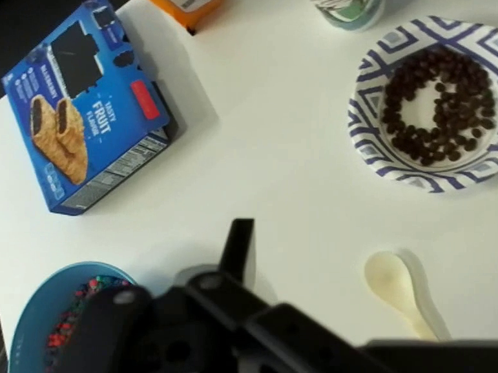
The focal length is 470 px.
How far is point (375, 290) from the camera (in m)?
0.401
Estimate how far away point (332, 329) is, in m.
0.411
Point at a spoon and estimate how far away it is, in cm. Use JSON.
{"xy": [387, 273], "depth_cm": 40.1}
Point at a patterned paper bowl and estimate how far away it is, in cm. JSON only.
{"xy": [493, 45], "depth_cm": 37.9}
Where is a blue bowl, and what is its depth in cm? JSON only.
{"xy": [48, 303], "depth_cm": 46.4}
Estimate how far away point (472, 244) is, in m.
0.383
